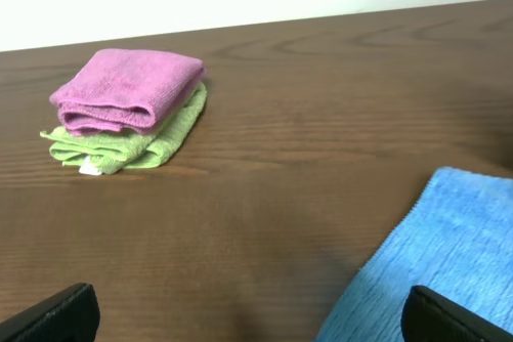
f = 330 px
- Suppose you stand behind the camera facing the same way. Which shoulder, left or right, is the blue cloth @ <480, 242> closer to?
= right
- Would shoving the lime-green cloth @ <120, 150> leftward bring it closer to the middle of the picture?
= no
